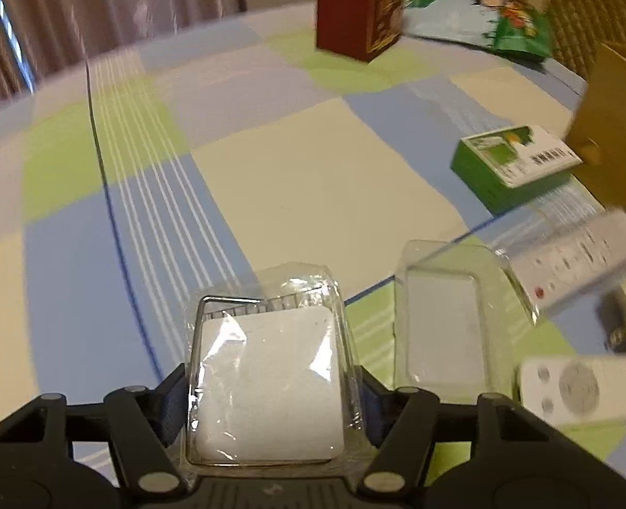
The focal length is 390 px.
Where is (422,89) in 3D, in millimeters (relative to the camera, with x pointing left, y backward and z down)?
(-114, -357, -168)

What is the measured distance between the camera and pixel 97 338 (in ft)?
0.62

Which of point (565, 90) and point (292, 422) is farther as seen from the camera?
point (565, 90)

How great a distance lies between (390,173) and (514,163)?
96 mm

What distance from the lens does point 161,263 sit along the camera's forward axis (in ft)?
0.73

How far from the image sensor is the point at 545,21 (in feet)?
1.31

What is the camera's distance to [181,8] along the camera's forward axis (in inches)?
43.34

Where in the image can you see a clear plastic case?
[271,378]

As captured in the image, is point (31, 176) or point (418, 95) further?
point (418, 95)

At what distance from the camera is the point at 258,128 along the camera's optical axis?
30.4 centimetres

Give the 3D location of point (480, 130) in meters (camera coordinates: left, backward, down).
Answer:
(-0.156, -0.320, -0.115)

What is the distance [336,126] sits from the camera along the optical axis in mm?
308

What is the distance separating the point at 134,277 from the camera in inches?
8.44

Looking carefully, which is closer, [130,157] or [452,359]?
[452,359]

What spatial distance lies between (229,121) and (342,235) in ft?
0.49

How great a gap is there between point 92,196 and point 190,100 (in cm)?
13.8

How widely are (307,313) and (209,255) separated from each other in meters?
0.11

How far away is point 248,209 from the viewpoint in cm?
25.0
